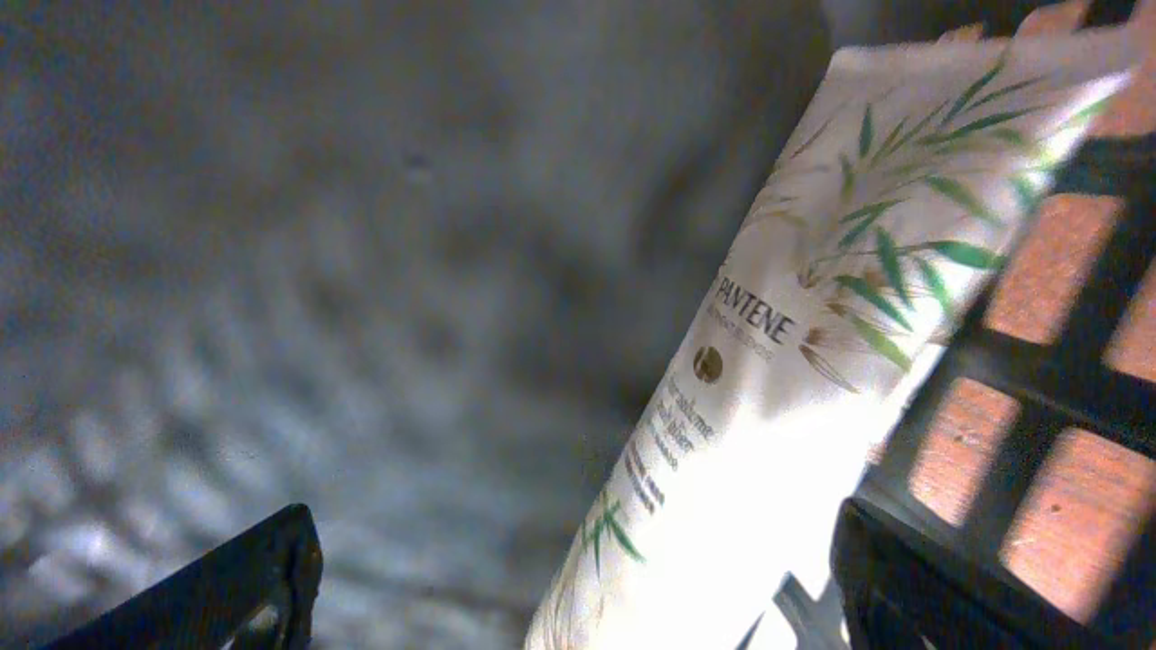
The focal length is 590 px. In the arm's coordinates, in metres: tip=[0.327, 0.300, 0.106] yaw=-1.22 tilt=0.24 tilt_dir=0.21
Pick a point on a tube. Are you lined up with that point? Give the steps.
Tube: pixel (941, 129)
Where the gripper would land: (567, 375)
Error right in the image ≈ 0.073 m
Error up in the image ≈ 0.068 m
Image right, in the arm's axes = (cos(yaw), sin(yaw)) = (cos(-1.22), sin(-1.22)) = (0.344, -0.939)
Image up, in the arm's axes = (-sin(yaw), cos(yaw)) = (0.939, 0.344)
Move = error right × image right + error up × image up = 0.073 × (0.344, -0.939) + 0.068 × (0.939, 0.344) = (0.089, -0.045) m
Target = tip + move = (0.327, 0.300) + (0.089, -0.045) = (0.416, 0.255) m
Distance to move = √(0.089² + (-0.045)²) = 0.100 m
Lined up (within 0.02 m)? 0.100 ≥ 0.02, so no
